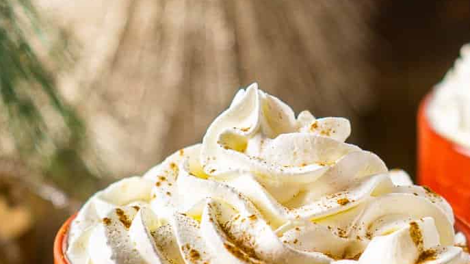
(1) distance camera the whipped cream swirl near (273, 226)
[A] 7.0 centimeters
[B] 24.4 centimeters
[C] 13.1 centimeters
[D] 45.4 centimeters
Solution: D
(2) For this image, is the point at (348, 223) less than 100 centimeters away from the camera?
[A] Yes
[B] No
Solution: A
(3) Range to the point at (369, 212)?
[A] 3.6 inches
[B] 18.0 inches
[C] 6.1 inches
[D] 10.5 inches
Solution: B
